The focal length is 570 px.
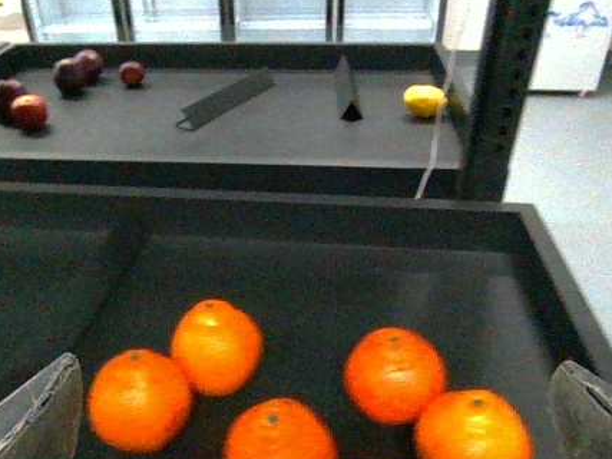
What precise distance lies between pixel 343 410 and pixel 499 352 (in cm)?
20.3

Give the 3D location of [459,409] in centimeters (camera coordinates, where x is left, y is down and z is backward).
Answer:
(-12.5, 14.8, -47.0)

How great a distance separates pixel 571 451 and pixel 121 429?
45.7cm

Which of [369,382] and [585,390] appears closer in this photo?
[585,390]

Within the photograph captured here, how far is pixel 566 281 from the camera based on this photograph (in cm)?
68.8

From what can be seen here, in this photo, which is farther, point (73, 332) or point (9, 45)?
point (9, 45)

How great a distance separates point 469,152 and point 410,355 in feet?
1.31

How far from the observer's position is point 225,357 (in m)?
0.54

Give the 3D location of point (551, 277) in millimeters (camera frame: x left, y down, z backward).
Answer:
(-291, 58, -697)

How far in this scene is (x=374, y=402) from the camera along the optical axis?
1.705ft

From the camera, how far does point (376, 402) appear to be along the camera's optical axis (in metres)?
0.52

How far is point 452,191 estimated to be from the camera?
35.44 inches

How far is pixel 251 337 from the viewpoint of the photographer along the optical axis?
568 millimetres

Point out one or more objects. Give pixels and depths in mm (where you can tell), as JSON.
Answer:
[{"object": "black rack post", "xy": [525, 43], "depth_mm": 722}, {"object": "blue-topped white chest", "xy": [592, 0]}]

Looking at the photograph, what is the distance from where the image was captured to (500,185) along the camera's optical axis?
2.781 ft

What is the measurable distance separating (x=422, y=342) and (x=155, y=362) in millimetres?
253

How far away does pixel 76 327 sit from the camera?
0.67 meters

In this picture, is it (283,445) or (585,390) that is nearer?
(585,390)
